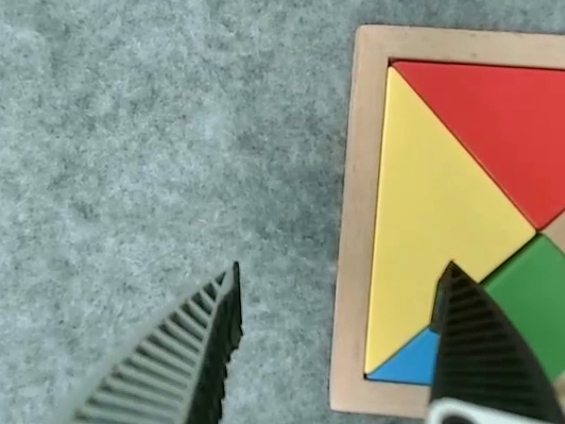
The estimated depth of pixel (129, 323) from the camera is 15cm.
Going straight from pixel (116, 301) to pixel (90, 278) covers 1cm.
The range from the camera to pixel (90, 278) is 15cm.
Looking through the camera, pixel (153, 37) is about 15cm away.
Pixel (329, 5) appears at a camera distance of 15cm.
The distance from the camera to pixel (116, 301) comes out to 15cm.
